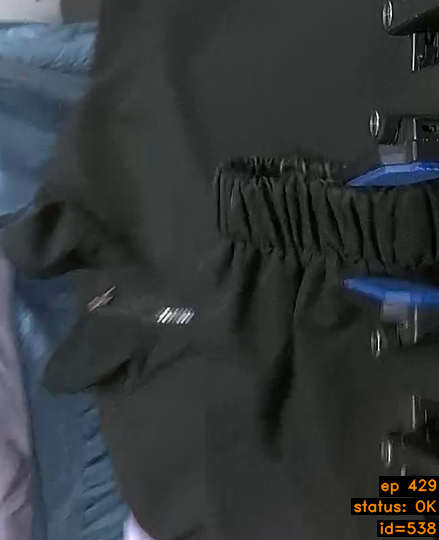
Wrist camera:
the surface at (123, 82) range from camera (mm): 281
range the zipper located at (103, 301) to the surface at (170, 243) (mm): 86
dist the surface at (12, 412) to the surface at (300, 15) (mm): 719
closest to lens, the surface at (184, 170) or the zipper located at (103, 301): surface at (184, 170)
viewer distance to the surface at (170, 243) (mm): 284
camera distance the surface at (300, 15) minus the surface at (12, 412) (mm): -530
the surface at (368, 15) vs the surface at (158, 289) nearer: surface at (368, 15)
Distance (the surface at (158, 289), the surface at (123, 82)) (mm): 127
